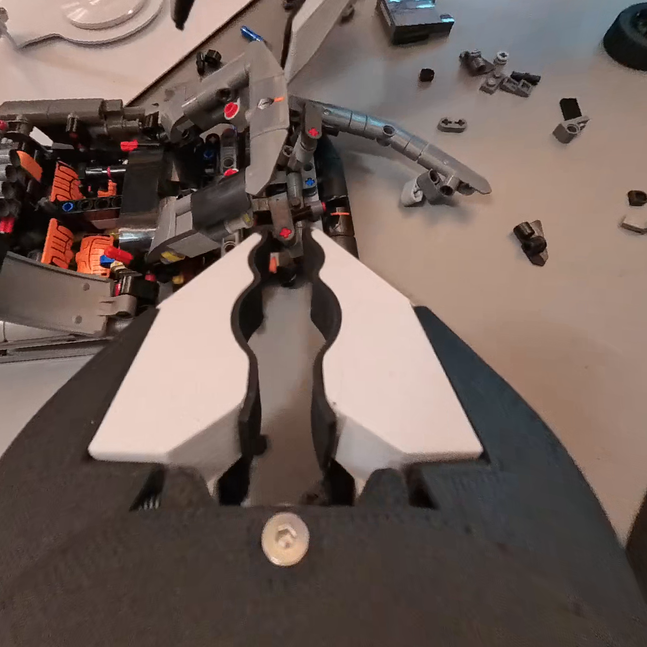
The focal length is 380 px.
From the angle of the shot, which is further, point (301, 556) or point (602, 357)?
point (602, 357)

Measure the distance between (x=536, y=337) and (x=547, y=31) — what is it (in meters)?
0.210

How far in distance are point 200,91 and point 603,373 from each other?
0.211m

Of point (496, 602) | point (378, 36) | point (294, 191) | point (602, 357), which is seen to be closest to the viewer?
point (496, 602)

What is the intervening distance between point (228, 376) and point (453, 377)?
0.045 meters

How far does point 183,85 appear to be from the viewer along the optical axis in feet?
0.492

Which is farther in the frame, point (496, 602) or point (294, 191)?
point (294, 191)

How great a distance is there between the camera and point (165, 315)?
0.293ft

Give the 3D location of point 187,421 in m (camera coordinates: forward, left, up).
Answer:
(0.069, 0.025, -0.017)

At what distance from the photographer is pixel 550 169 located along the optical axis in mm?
213

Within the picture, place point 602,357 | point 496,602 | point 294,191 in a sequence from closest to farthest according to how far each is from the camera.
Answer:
point 496,602, point 294,191, point 602,357

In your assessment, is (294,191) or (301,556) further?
(294,191)

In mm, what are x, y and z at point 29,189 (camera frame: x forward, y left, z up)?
(149, 128, 58)

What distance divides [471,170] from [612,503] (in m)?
0.152

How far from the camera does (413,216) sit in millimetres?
204

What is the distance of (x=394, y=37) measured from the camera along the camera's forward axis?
0.235 m

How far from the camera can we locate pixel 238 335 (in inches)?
3.40

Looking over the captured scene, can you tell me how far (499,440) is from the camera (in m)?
0.071

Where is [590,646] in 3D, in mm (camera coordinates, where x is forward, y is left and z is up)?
(49, -28, -34)

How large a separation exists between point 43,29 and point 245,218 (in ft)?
0.868

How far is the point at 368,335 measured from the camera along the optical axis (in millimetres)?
89

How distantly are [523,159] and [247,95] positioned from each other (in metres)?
0.160

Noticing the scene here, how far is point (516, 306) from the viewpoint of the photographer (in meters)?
0.191
